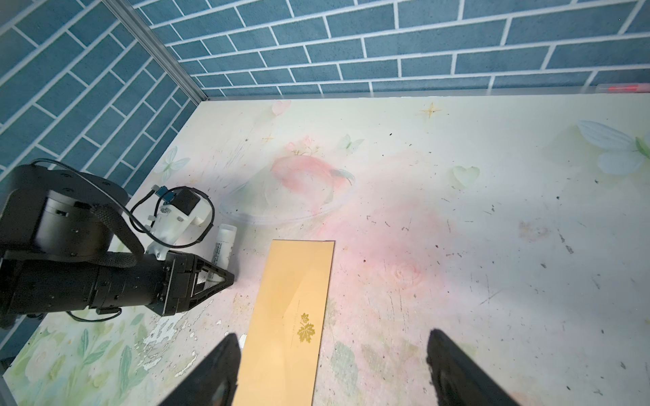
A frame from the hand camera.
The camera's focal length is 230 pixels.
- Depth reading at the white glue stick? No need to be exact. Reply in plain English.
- The white glue stick lies at roughly 37 cm from the camera.
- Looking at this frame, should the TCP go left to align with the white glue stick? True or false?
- True
